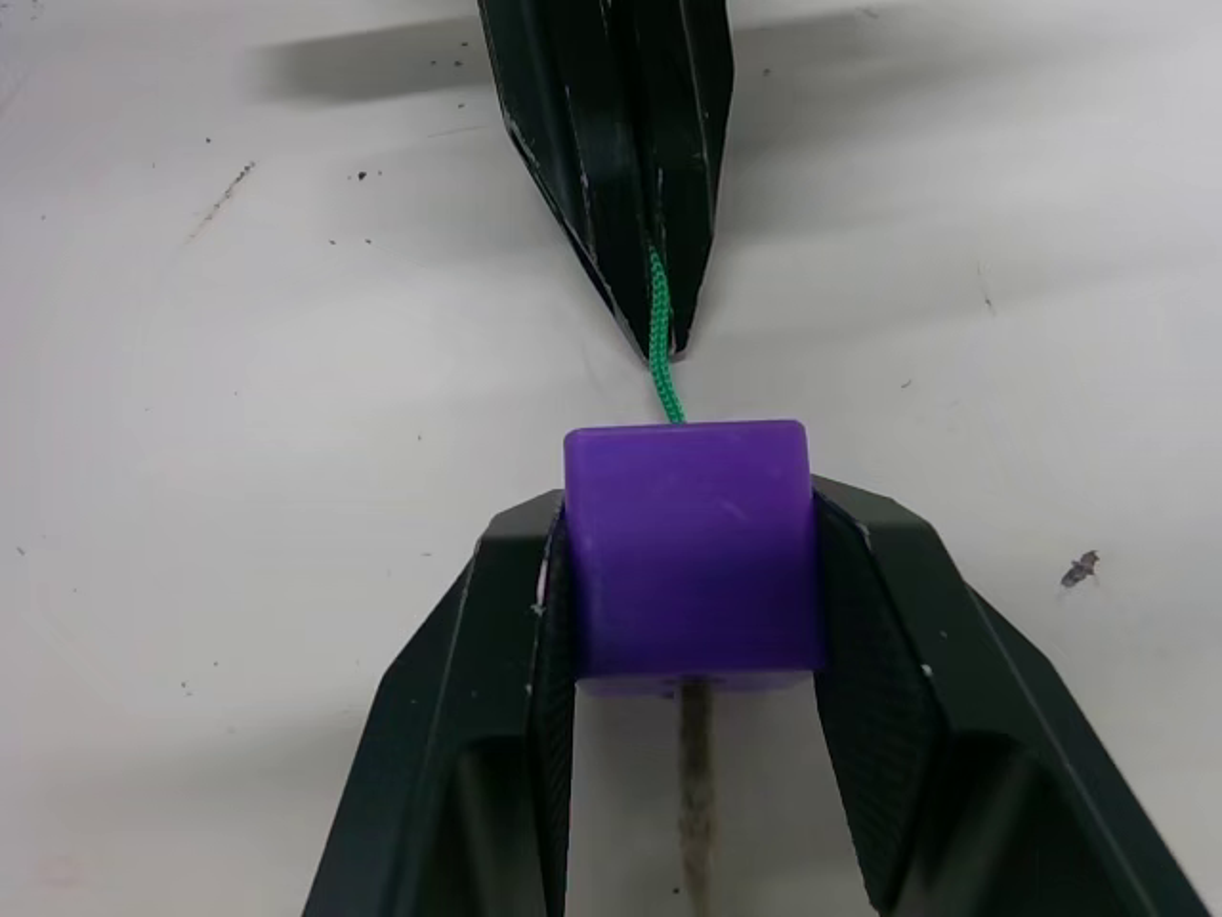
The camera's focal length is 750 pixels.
The purple block is approximately 26 millimetres in width.
The distance from the camera to the purple block is 80 millimetres.
